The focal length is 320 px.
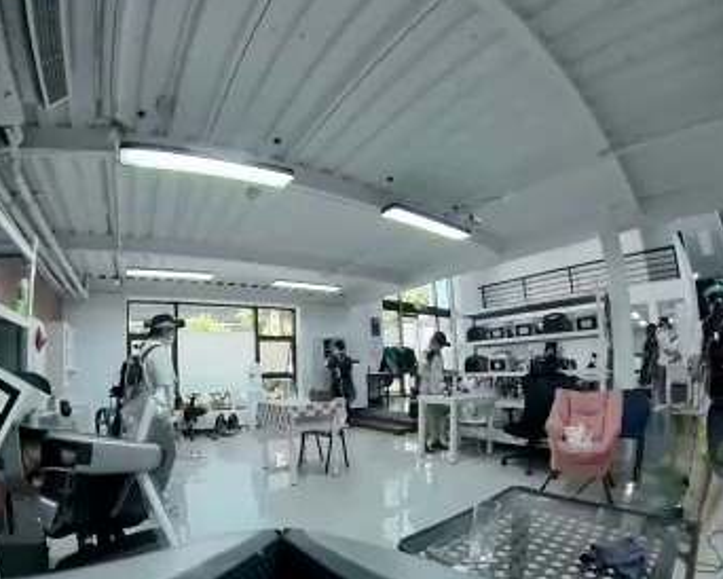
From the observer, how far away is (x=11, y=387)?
6.24 inches

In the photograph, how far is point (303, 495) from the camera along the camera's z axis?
7.984 feet

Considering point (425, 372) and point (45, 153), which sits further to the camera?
point (425, 372)

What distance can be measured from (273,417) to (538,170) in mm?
3572

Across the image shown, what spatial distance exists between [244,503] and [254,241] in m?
3.30

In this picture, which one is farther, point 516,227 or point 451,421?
point 516,227

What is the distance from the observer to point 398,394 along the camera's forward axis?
544.7 cm

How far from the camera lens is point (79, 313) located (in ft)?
12.82

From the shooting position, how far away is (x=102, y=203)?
8.886ft

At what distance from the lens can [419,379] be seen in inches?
163.22

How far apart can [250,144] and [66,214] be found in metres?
2.23

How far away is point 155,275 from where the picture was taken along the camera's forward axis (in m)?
4.01

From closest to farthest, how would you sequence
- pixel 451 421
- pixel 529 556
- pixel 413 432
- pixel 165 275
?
pixel 529 556 → pixel 451 421 → pixel 165 275 → pixel 413 432

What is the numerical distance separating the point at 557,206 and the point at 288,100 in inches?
125.17

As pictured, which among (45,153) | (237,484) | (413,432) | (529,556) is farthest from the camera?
(413,432)

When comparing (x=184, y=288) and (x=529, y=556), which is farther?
(x=184, y=288)

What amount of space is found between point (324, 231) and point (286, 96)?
2.19m

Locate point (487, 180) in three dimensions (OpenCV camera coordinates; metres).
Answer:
(1.265, -1.114, 3.301)

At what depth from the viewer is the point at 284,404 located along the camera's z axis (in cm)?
283.3

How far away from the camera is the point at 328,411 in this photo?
2977 millimetres

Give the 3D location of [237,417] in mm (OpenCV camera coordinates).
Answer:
(-1960, 2010, 4558)

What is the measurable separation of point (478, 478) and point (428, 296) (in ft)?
11.84

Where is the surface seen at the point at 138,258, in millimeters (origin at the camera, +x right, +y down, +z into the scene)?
(-3192, -613, 4067)
